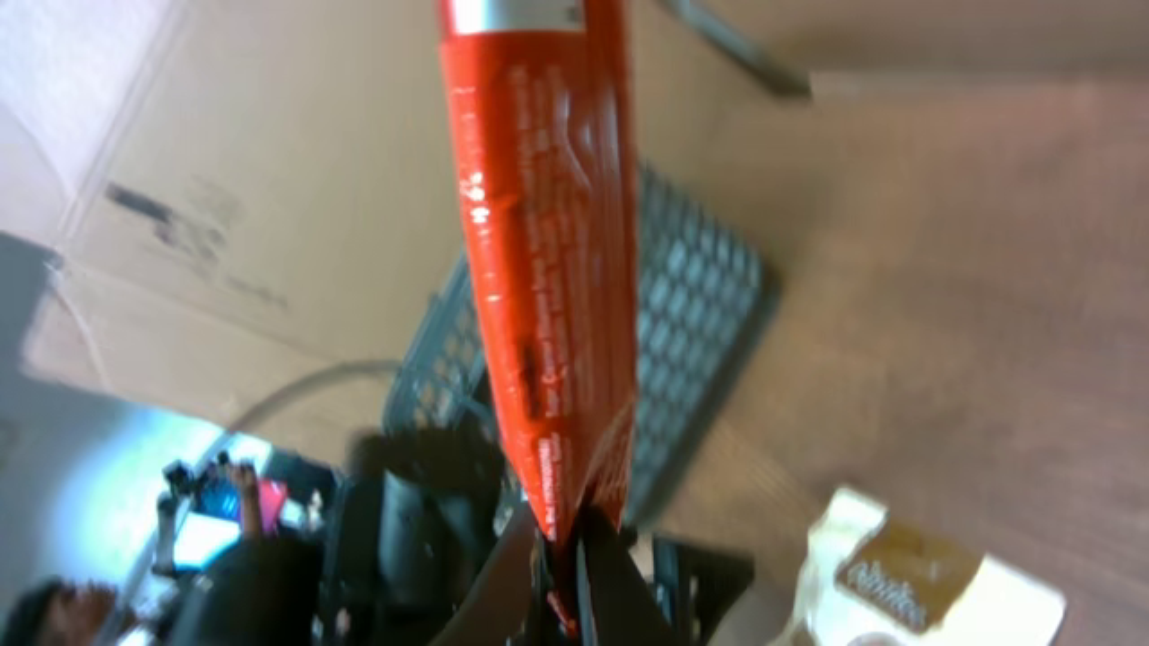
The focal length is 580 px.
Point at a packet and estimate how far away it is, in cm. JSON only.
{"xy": [532, 52], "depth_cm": 6.6}
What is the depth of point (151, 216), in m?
0.767
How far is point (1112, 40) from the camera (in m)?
0.389
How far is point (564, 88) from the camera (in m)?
0.069
